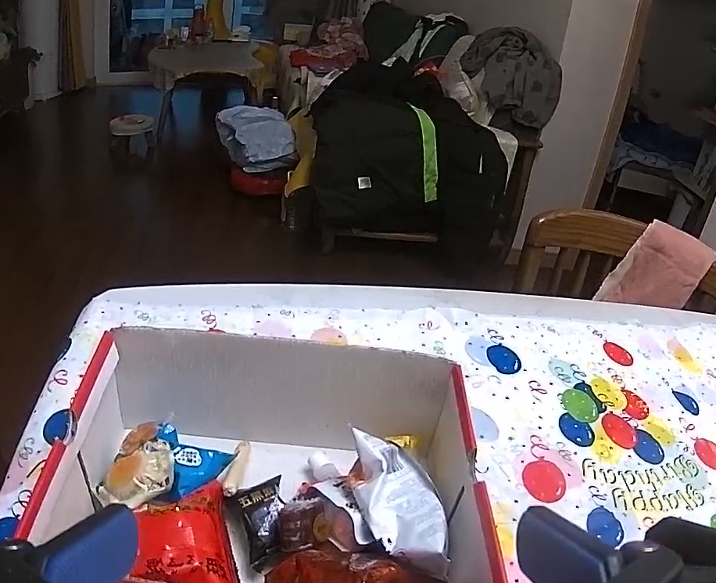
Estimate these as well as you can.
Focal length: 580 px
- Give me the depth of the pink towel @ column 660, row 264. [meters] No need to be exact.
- 1.0 m
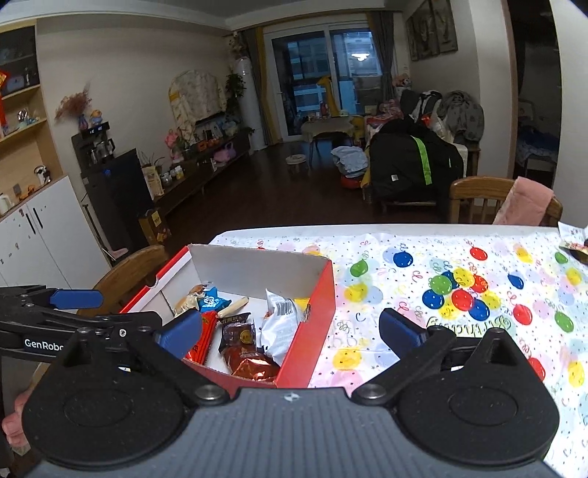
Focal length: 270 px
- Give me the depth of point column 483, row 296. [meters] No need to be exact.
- 0.4 m
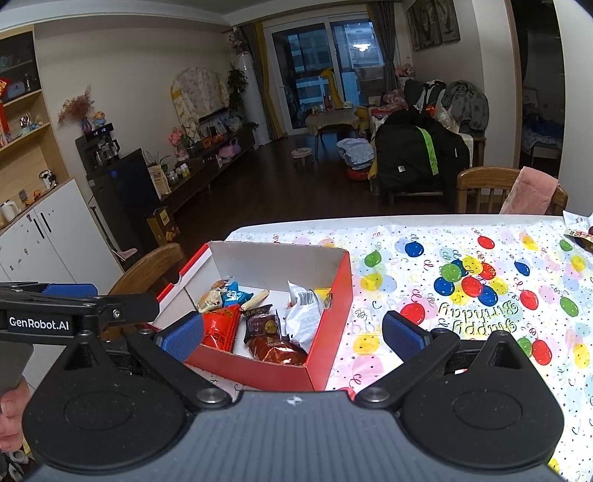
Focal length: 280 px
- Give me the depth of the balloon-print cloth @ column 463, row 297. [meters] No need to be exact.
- 0.4 m
